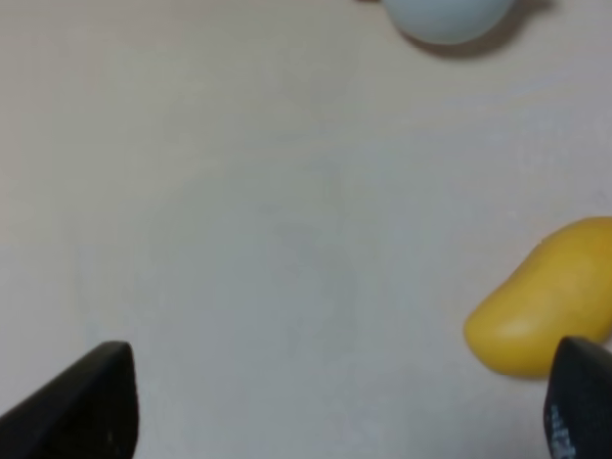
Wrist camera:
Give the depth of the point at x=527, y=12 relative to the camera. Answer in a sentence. In this image, the depth of the point at x=527, y=12 is roughly 41.5 centimeters.
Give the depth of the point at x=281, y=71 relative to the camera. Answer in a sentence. In this image, the depth of the point at x=281, y=71 is roughly 41.5 centimeters.
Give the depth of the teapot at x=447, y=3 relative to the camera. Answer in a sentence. In this image, the depth of the teapot at x=447, y=3 is roughly 36.3 centimeters.
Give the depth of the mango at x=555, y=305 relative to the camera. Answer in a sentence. In this image, the depth of the mango at x=555, y=305 is roughly 33.3 centimeters.
